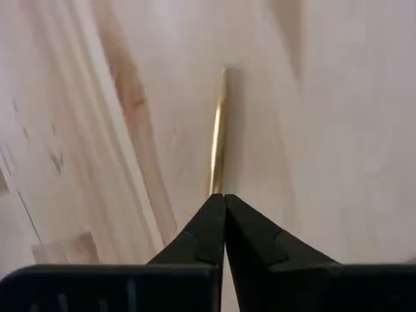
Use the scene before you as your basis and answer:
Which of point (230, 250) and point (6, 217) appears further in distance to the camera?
point (6, 217)

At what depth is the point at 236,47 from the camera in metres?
0.16

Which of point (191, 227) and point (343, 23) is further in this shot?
point (343, 23)

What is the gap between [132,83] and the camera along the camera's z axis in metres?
0.17

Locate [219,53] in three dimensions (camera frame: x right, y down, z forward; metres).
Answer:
(0.007, -0.059, 0.162)

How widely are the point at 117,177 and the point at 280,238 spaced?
5.03 inches

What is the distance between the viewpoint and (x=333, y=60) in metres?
0.16

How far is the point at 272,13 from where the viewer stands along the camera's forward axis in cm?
15.9

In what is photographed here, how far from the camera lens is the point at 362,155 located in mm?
170

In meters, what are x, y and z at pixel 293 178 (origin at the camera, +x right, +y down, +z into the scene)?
(0.052, 0.014, 0.172)

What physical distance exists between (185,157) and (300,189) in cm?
7.3

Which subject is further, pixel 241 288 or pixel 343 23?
pixel 343 23

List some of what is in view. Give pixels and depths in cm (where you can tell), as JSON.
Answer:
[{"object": "thin pale yellow-handled utensil", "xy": [219, 130], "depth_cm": 16.7}, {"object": "thin yellowish utensil", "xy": [216, 187]}]

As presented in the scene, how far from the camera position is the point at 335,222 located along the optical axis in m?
0.18

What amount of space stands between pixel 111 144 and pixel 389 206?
0.17 m

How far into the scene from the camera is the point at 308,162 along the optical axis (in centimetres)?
17.1

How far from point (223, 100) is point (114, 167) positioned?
78mm

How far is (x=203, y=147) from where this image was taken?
170 millimetres
